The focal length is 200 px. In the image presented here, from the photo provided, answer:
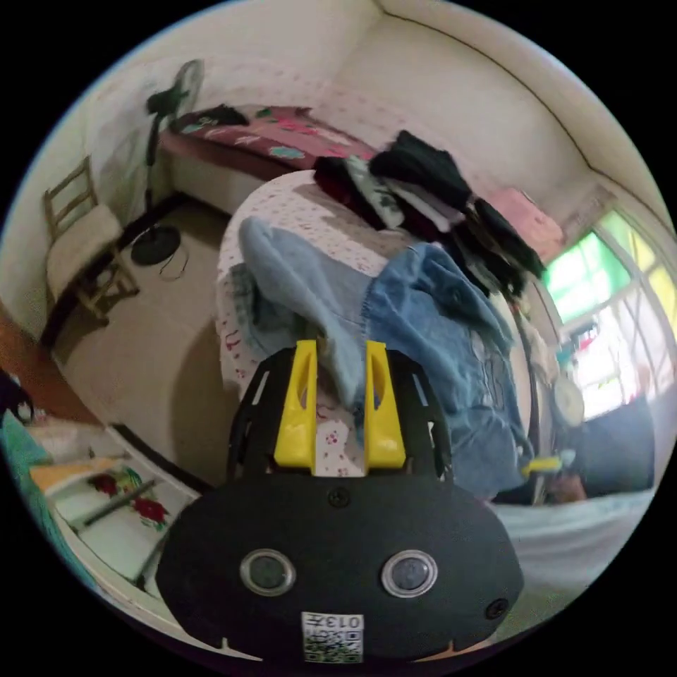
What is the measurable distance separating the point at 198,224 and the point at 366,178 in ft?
4.555

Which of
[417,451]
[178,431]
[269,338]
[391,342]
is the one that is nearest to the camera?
[417,451]

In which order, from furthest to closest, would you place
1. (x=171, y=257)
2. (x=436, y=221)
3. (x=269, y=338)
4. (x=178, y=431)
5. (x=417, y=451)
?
(x=171, y=257) → (x=178, y=431) → (x=436, y=221) → (x=269, y=338) → (x=417, y=451)

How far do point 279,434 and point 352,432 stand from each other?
21.5 cm

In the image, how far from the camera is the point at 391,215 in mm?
442

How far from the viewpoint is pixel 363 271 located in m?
0.399

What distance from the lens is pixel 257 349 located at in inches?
9.57

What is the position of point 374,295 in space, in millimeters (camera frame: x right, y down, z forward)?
(61, -87, 343)

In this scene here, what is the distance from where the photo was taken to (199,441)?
74.7 centimetres

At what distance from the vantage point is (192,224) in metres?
1.059

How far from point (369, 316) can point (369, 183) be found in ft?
1.213

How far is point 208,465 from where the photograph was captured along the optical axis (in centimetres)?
72.2

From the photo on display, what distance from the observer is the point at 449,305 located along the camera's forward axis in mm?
455

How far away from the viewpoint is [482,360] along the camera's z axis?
467 millimetres

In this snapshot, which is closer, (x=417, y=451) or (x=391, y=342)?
(x=417, y=451)

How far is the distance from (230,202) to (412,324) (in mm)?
1263

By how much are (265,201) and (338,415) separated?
473 mm

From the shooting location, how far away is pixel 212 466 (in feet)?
2.389

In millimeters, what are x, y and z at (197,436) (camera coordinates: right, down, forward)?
(-700, 452, 754)

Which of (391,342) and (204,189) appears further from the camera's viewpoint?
(204,189)

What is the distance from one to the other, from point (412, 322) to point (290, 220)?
0.339 m

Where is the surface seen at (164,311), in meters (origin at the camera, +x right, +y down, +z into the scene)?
(-1.008, -0.185, 0.854)

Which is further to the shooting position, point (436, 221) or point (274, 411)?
point (436, 221)
